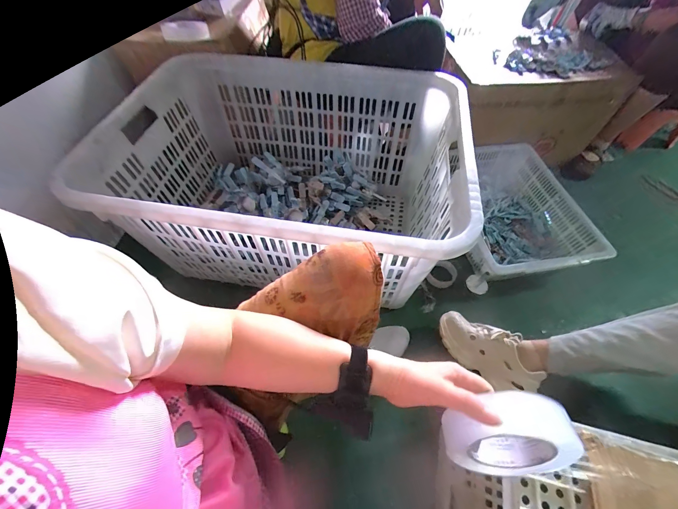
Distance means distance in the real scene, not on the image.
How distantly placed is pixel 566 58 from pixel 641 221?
662mm

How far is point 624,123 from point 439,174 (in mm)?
871

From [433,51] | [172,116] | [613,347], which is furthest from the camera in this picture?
[172,116]

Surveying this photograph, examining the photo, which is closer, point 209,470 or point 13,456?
point 13,456

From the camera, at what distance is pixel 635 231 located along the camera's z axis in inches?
41.97

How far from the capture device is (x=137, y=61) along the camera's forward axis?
2.653ft

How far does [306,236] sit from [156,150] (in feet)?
2.149

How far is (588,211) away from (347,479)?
1254 mm

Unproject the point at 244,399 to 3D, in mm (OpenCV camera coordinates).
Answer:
(-126, 193, 380)

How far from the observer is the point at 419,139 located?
0.888 meters

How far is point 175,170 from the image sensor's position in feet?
2.901

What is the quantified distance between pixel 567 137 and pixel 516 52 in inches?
14.69

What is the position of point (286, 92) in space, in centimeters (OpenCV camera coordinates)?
(-15.6, -48.5, 85.6)

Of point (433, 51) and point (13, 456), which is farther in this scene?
point (433, 51)

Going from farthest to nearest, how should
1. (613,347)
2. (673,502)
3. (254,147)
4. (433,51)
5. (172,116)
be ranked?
(254,147), (172,116), (433,51), (613,347), (673,502)

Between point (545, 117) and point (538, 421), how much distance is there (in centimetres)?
110.6

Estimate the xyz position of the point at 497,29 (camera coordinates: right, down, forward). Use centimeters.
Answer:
(68.9, -97.8, 124.2)

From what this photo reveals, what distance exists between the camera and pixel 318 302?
1.195 ft

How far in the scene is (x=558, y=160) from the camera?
1150mm

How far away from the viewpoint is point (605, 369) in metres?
0.613

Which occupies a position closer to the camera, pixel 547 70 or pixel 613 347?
pixel 613 347

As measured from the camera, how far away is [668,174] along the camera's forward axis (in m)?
1.211

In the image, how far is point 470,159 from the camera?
0.582 meters
